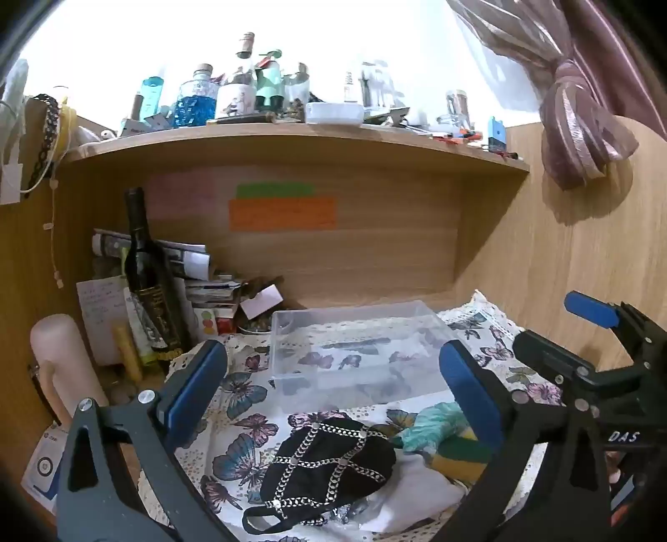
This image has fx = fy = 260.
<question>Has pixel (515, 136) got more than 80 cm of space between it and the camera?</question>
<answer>No.</answer>
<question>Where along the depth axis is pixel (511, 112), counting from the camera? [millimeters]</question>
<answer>378</answer>
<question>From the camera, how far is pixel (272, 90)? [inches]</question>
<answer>13.3</answer>
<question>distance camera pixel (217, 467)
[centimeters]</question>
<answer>18.2</answer>
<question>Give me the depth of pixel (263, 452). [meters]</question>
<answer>0.215</answer>
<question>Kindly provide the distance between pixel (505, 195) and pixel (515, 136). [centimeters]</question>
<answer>12.7</answer>
